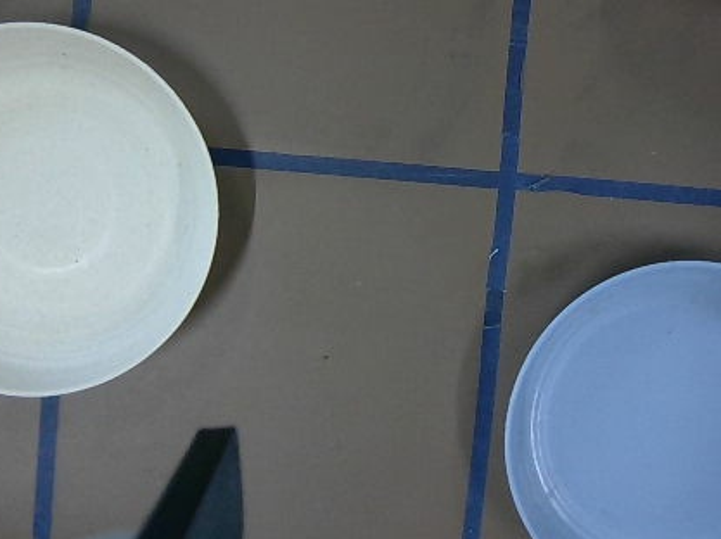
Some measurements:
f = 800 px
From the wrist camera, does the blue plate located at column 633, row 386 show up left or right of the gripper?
Right, as far as I can tell.

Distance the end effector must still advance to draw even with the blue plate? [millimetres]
296 millimeters or so.

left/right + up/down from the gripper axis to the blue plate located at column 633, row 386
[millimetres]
It's 111 millimeters right and 111 millimeters down.

